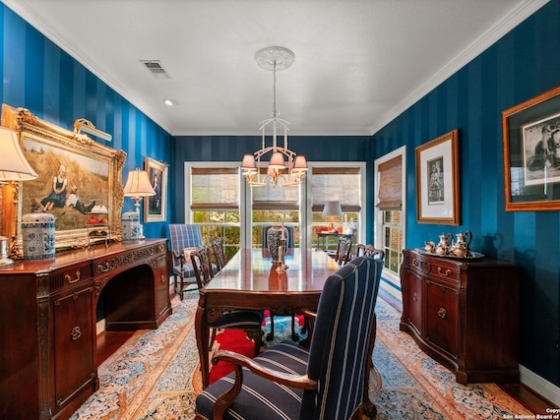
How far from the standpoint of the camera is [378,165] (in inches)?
195

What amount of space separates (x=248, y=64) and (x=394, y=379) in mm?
3131

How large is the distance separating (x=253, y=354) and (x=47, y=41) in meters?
3.20

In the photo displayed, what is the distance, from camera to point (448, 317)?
226 centimetres

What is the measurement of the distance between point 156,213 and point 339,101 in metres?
3.28

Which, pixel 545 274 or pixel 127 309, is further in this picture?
pixel 127 309

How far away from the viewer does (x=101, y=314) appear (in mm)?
2969

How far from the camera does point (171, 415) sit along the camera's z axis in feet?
5.66

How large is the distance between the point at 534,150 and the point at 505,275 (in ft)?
3.10

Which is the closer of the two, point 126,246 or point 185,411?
point 185,411

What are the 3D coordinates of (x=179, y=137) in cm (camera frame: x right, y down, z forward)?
(-194, -140, 522)

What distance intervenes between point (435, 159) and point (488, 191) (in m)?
0.85

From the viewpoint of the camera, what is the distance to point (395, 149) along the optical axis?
4306mm

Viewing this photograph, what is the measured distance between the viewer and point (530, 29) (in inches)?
81.3

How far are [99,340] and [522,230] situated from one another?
3927mm

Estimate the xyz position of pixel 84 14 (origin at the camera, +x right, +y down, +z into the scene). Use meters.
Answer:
(-1.52, -1.52, 2.09)

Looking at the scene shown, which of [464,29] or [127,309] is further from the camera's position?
[127,309]

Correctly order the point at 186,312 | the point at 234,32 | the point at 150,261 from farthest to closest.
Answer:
the point at 186,312 → the point at 150,261 → the point at 234,32

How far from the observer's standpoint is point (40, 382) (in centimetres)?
152

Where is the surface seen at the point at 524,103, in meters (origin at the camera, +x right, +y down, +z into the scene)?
(1.80, -0.79, 2.08)

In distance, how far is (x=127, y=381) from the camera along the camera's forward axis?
208cm

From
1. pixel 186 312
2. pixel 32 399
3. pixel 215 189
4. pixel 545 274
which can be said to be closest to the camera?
pixel 32 399

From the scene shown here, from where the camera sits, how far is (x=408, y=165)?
3898 millimetres
